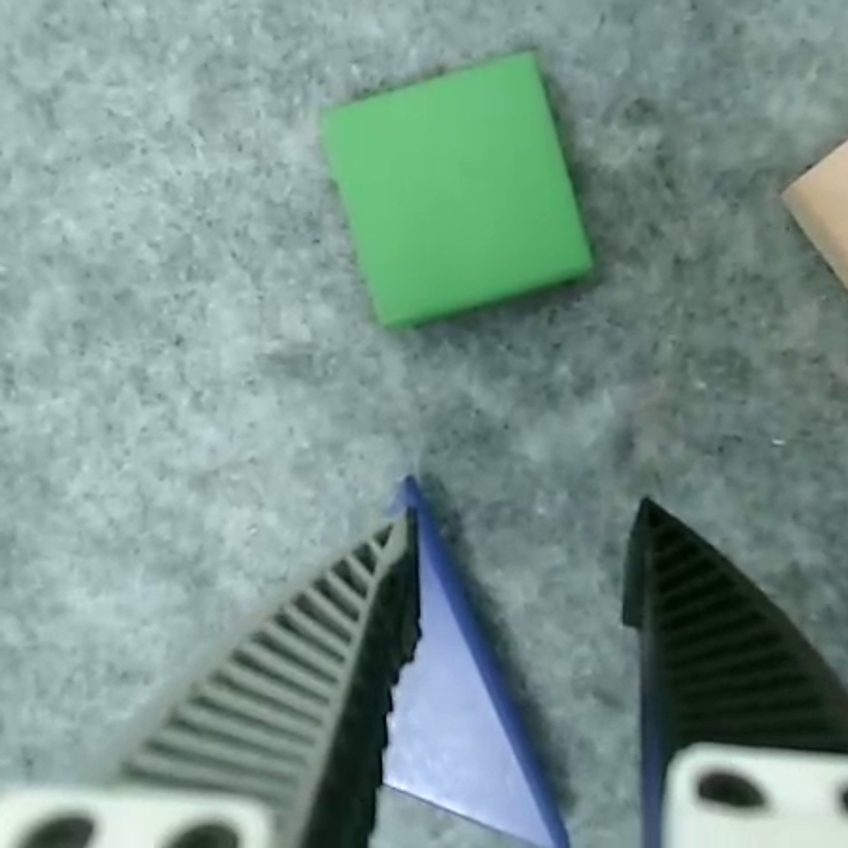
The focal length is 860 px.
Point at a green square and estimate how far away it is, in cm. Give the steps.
Location: (447, 165)
Edge pixels: (423, 81), (487, 301)
Size in pixels = √((487 − 423)² + (301 − 81)²) = 229 px
True size ≈ 3.5 cm
Depth = focal length × true size ÷ size in pixels = 860 × 3.5 ÷ 229 = 13.1 cm
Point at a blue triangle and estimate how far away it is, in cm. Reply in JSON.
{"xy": [460, 754], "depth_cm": 14.7}
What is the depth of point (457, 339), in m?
0.154
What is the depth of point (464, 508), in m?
0.155
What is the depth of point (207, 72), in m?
0.160
